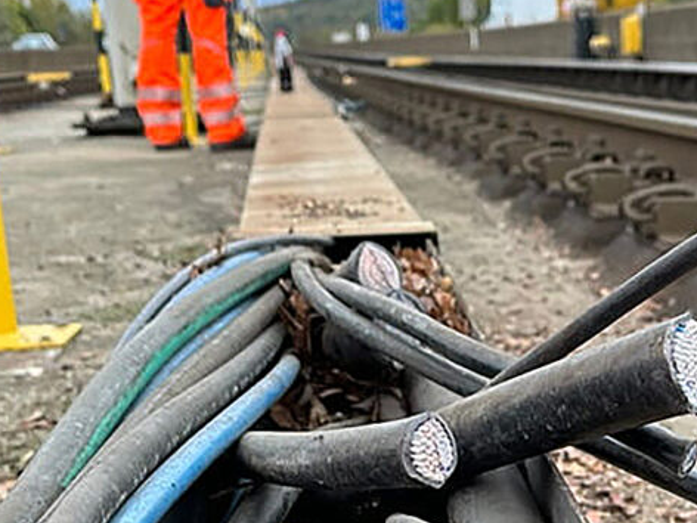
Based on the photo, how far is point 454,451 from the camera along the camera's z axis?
115 cm

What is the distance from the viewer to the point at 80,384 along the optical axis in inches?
126

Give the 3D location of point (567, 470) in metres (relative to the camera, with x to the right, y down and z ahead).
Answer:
(0.53, 0.51, 2.59)

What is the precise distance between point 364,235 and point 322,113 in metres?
6.45

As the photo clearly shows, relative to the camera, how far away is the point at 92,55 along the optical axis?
1731 inches

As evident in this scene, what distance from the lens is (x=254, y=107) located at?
14980mm

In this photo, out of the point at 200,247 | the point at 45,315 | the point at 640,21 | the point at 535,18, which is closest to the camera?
the point at 45,315

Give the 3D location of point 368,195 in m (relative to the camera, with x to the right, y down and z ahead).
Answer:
(0.07, -0.21, 3.52)

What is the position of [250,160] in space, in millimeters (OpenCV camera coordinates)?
(-724, -759, 8229)

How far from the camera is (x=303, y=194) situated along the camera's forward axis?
3632 mm

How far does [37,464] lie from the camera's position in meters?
1.45

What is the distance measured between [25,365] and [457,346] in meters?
2.21

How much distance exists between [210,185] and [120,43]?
3.87 m

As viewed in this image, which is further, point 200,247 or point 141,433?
point 200,247

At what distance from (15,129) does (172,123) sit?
7.25m

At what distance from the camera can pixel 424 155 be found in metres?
10.1

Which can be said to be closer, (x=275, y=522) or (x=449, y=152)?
(x=275, y=522)

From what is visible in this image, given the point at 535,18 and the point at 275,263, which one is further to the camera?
the point at 535,18

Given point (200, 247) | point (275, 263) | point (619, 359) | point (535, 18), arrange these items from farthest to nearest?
point (535, 18)
point (200, 247)
point (275, 263)
point (619, 359)

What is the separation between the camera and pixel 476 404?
1.18m

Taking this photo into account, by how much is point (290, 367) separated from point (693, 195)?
3270 millimetres

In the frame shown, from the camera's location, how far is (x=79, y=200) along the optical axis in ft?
22.0

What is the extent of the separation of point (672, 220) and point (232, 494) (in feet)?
10.4
